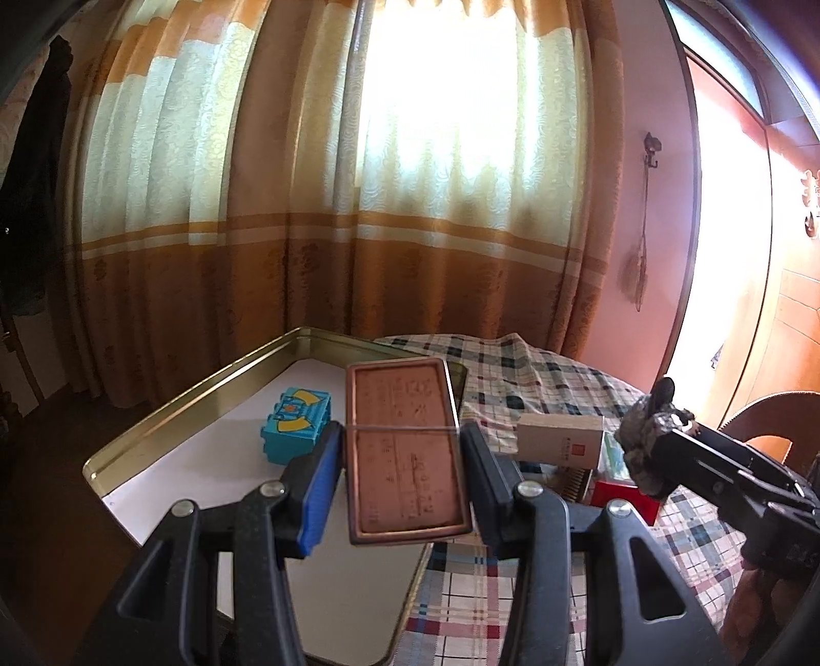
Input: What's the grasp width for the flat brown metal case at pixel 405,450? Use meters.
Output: About 0.04 meters.
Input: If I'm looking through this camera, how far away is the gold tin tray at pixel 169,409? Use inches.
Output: Its depth is about 7 inches.
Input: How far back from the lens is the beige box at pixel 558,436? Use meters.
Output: That's 0.23 meters.
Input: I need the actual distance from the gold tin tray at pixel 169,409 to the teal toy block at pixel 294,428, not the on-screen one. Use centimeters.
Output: About 10 centimeters.
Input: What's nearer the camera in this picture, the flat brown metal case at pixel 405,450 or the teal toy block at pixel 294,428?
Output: That would be the flat brown metal case.
